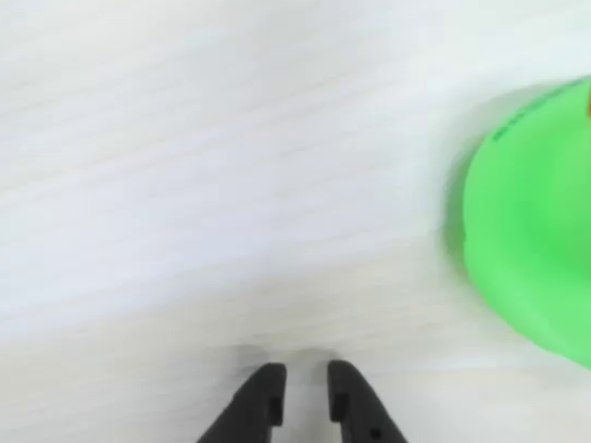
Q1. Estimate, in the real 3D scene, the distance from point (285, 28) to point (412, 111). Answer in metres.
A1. The distance is about 0.047 m.

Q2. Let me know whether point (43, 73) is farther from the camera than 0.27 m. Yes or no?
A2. no

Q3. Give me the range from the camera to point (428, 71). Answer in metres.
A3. About 0.121 m.

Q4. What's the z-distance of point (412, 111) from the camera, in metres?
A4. 0.120 m or so.

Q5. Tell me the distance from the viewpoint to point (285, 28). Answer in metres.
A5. It's 0.125 m away.

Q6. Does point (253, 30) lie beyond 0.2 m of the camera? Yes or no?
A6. no

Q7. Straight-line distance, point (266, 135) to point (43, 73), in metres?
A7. Looks like 0.082 m.

